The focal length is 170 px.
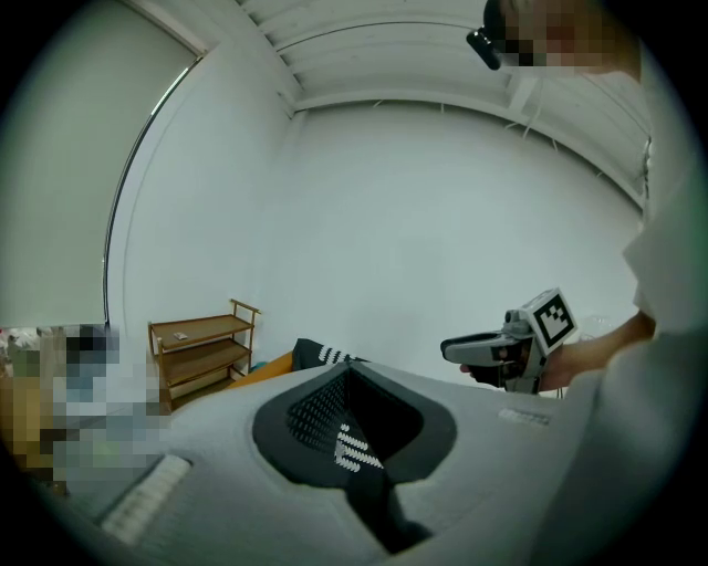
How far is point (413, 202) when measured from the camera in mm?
1064

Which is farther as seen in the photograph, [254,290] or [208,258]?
[254,290]

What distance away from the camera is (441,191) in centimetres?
101.2

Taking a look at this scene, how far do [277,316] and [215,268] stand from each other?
63.0 centimetres

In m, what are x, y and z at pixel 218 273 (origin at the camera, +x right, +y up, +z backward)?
(-1.044, 0.045, -1.107)

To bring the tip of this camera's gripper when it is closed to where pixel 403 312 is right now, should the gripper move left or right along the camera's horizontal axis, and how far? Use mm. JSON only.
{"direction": "right", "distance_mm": 330}

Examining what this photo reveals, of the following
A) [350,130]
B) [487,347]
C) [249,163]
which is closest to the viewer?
[487,347]

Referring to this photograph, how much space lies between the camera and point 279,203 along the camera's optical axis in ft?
4.409

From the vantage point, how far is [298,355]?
114.2 centimetres

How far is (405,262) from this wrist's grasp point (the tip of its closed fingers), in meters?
1.036

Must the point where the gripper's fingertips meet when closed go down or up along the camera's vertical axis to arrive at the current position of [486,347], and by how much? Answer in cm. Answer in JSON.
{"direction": "down", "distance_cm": 3.8}

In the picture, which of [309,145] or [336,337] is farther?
[309,145]

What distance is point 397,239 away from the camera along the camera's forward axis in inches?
42.83

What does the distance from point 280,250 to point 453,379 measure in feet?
5.408

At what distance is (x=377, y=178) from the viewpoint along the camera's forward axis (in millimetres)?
1129

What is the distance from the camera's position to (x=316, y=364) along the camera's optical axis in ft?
3.622

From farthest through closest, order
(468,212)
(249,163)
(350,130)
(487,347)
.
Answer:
(350,130) > (249,163) > (468,212) > (487,347)

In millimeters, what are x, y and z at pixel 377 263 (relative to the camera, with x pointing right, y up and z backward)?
(174, 107, -1119)

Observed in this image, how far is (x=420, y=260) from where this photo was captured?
1048 mm

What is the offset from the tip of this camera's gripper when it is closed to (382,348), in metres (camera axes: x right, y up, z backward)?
(0.200, -0.427, -0.985)

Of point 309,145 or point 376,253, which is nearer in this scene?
point 376,253

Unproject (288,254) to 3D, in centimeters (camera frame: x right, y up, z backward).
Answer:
(-51.8, 20.0, -130.2)

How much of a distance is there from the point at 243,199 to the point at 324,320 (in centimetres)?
118.1

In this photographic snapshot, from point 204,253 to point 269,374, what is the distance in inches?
37.30

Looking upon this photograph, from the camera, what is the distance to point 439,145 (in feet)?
3.294

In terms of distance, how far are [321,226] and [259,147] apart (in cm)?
93.5

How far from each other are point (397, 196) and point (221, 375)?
2.115m
